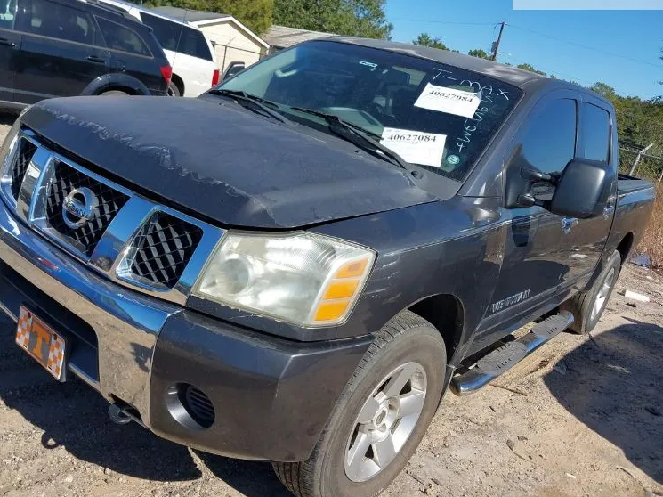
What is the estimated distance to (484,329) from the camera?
3184 millimetres

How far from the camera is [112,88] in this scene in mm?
8827

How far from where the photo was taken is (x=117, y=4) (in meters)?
11.8

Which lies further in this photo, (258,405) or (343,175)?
(343,175)

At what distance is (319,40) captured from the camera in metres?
4.07

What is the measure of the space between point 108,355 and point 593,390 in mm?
3534

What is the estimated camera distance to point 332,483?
8.00 feet

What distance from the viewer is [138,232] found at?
2209 millimetres

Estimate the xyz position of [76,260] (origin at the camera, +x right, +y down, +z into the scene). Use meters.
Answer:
(-0.89, 0.04, 2.32)

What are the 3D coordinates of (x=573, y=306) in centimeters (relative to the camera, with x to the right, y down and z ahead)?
(194, 47, 526)

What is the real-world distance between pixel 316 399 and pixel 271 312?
0.32 m

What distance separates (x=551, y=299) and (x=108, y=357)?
9.24 ft

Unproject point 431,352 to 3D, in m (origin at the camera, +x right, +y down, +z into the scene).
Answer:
(0.40, 0.42, 2.64)

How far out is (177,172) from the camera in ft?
7.31

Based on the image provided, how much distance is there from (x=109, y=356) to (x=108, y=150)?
731mm

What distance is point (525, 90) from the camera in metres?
3.28

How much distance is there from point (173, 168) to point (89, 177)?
0.37m

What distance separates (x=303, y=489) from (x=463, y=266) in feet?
3.43

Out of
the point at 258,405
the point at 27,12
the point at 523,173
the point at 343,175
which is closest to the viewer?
the point at 258,405

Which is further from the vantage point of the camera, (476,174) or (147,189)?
(476,174)

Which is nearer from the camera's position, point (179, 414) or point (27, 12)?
point (179, 414)

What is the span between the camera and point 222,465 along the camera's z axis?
2.87 meters

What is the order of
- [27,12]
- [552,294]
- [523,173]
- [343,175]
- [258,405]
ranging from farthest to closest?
[27,12] → [552,294] → [523,173] → [343,175] → [258,405]
